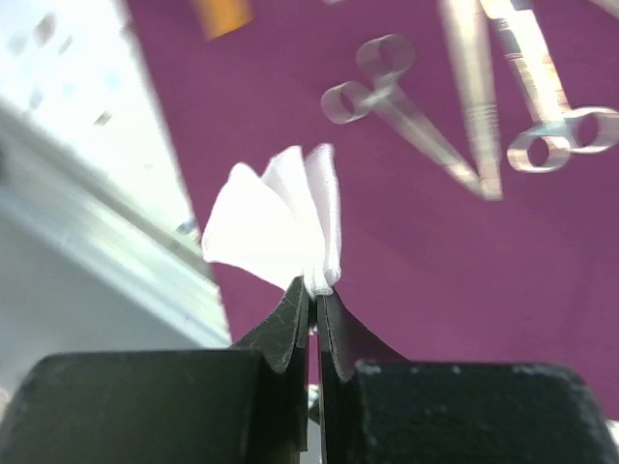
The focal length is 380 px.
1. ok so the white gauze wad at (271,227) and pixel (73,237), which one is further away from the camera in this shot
pixel (73,237)
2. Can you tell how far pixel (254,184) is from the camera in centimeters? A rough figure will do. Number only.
15
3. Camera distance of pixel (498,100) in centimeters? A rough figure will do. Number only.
23
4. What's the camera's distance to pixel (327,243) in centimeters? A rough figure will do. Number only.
13
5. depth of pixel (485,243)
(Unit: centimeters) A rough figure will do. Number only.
28
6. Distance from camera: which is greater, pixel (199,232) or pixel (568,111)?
pixel (199,232)
